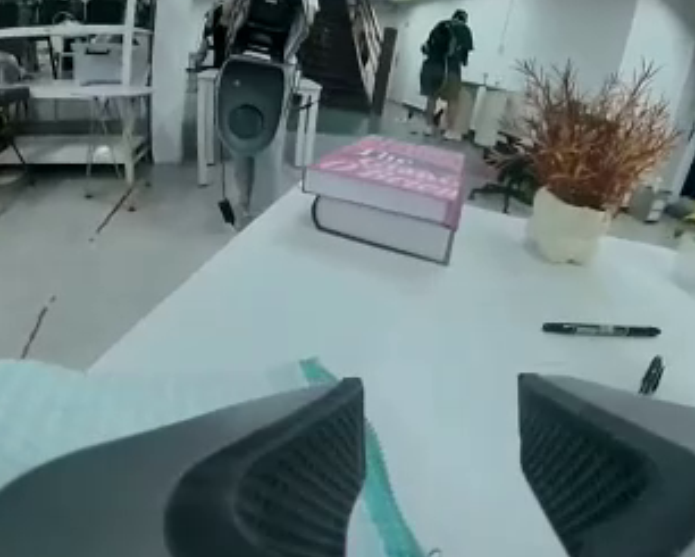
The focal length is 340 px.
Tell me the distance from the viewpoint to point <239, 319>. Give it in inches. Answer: 10.5 in.
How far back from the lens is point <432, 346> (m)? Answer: 0.259 m.
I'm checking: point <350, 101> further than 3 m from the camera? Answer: Yes.
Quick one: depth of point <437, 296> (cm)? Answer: 31.2 cm.
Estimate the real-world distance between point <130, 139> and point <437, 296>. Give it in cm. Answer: 254.1 cm.
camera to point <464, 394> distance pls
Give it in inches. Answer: 8.7 in.
